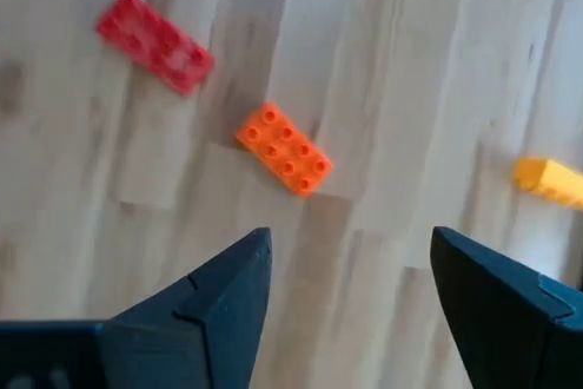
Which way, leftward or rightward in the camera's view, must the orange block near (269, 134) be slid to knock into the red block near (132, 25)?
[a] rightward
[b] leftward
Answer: b
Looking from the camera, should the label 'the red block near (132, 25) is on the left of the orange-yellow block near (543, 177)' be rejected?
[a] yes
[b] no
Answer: b
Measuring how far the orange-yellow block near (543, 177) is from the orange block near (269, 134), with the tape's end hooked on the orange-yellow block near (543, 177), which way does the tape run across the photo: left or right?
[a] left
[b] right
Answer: a
